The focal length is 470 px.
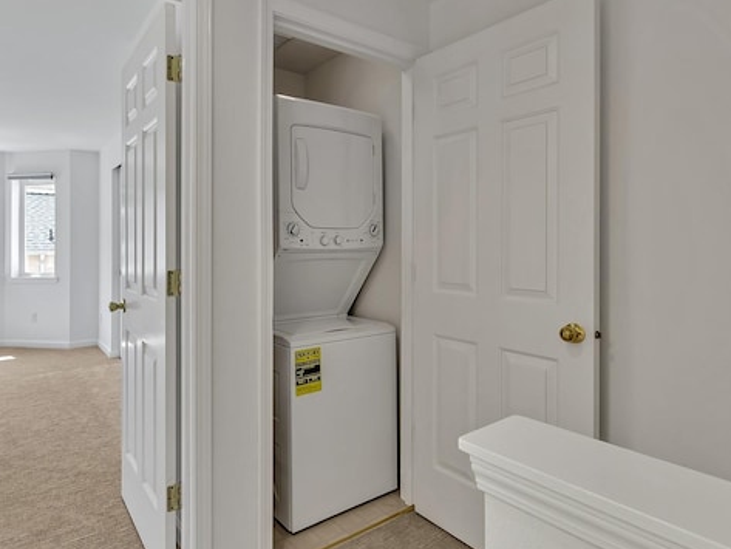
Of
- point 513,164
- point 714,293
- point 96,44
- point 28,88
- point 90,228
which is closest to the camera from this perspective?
point 714,293

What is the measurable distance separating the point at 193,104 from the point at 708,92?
1.54m

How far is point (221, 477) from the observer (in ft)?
5.19

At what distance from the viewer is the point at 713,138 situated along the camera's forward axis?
142 centimetres

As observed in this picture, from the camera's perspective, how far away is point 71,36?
236 cm

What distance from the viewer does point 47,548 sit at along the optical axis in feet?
5.93

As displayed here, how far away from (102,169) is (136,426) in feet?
15.0

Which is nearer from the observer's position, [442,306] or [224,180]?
[224,180]

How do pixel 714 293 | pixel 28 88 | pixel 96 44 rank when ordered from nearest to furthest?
pixel 714 293
pixel 96 44
pixel 28 88

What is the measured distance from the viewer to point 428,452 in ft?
7.08

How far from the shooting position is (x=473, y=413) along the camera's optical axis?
6.47 ft

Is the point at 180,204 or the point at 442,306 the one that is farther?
the point at 442,306

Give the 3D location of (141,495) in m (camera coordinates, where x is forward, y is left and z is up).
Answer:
(1.86, 0.93, -0.91)

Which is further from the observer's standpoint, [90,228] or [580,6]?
[90,228]

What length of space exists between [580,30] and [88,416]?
3.65 meters

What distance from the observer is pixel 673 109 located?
58.8 inches

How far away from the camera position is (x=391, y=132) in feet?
8.09

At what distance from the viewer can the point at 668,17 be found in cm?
149

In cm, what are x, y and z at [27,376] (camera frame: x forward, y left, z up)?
(414, 321, -97)

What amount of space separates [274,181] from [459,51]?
0.94 m

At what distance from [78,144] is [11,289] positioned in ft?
6.66

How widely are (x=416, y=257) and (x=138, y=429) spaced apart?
143 centimetres

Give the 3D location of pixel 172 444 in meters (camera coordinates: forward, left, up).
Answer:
(1.59, 0.68, -0.60)
